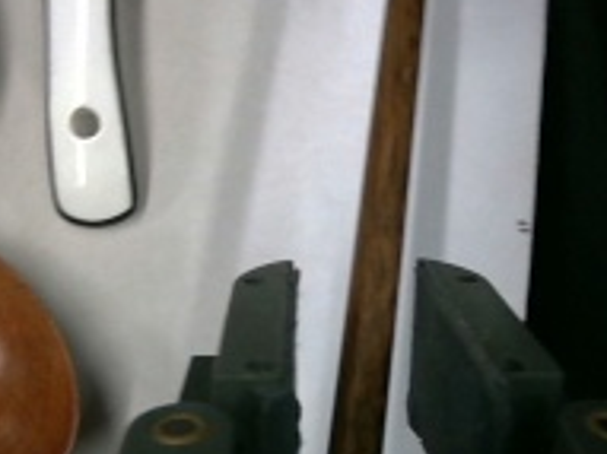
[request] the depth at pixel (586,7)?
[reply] 23.0 cm
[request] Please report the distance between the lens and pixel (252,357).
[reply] 7.8 cm
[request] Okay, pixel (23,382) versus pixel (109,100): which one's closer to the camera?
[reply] pixel (23,382)
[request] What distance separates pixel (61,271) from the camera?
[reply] 14.6 cm
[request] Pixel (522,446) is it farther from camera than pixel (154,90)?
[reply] no
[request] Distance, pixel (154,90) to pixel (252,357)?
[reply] 9.5 cm
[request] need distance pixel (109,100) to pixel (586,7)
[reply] 16.2 cm
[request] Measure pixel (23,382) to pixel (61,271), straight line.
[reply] 2.9 cm
